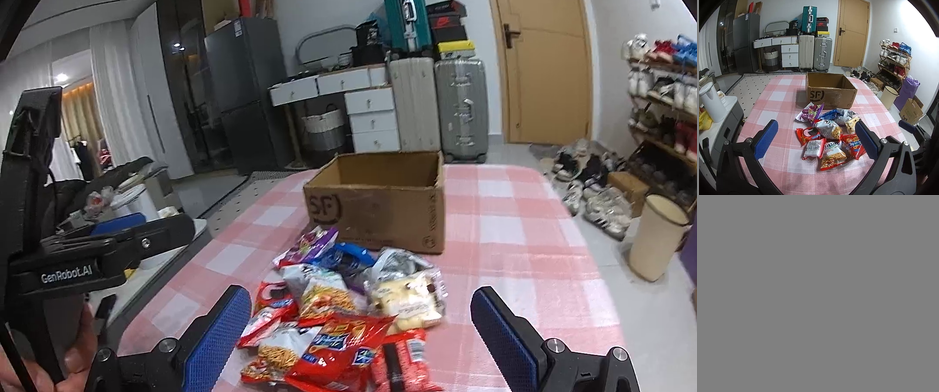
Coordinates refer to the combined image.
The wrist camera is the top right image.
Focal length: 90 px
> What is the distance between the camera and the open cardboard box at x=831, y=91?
42.5cm.
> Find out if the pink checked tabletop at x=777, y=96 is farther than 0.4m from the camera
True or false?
true
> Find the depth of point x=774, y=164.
About 22.0cm from the camera.
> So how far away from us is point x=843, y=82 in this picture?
I'd estimate 58.7cm.
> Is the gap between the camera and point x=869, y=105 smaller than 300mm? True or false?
false
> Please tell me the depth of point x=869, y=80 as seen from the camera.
Point x=869, y=80 sits about 195.3cm away.
